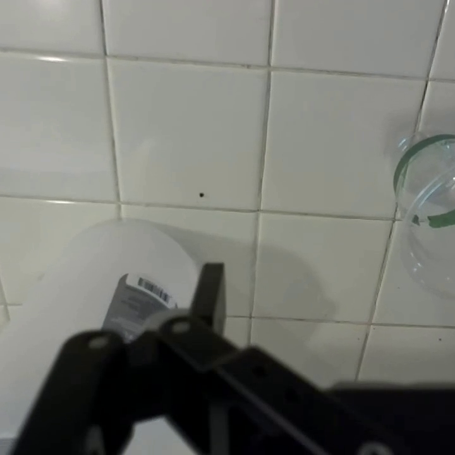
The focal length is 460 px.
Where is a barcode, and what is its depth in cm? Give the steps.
Location: (151, 288)
Endpoints: (138, 278), (169, 299)
Apparent span = √((169 - 138)² + (299 - 278)²) = 37 px
Physical span ≈ 2.5 cm
Distance from the camera = focal length × physical span / apparent span = 460 × 2.5 / 37 = 31.1 cm
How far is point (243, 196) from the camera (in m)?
0.369
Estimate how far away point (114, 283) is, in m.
0.301
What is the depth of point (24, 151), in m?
0.351
